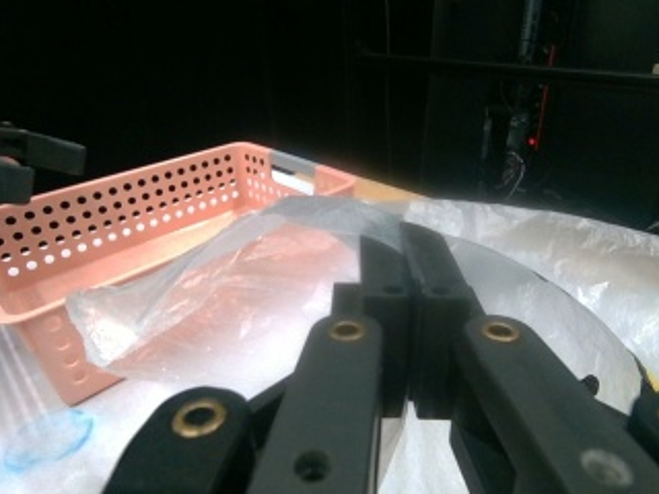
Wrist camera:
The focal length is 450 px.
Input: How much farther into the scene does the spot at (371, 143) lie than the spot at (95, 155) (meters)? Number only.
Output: 0.40
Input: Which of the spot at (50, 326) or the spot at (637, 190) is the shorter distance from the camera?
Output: spot at (50, 326)
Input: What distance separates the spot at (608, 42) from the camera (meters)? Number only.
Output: 1.54
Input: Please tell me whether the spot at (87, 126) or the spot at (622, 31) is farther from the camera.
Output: spot at (622, 31)
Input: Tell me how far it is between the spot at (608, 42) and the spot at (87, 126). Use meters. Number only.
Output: 1.69
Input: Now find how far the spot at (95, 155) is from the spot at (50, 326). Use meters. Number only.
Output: 0.92
